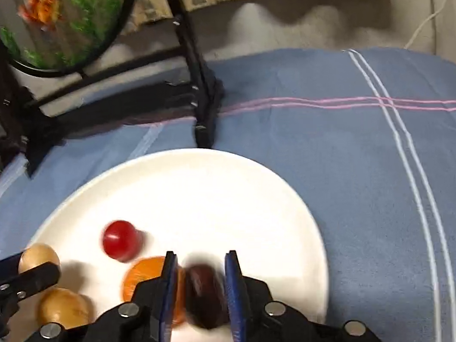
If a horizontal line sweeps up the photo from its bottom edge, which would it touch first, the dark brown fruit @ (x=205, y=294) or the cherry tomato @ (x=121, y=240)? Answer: The dark brown fruit
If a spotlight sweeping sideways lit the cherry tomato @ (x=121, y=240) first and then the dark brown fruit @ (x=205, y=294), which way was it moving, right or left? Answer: Right
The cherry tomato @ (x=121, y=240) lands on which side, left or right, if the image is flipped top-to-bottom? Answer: Left
